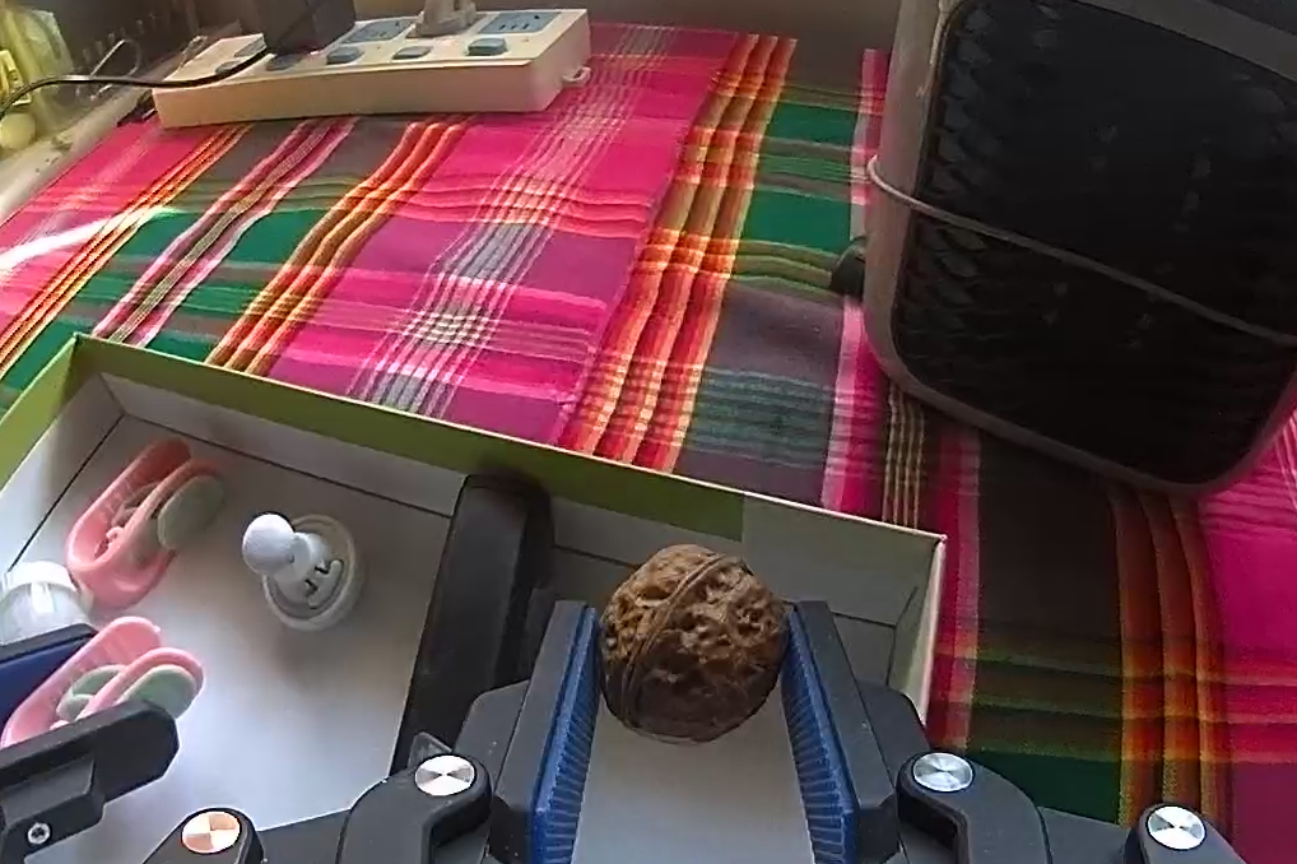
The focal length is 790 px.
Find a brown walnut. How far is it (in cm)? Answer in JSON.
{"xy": [693, 639], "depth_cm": 10.6}
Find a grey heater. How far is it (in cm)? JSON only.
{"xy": [1135, 199], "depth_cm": 13.0}
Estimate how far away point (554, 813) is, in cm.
7.7
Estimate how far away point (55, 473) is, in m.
0.180
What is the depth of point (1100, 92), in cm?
12.1
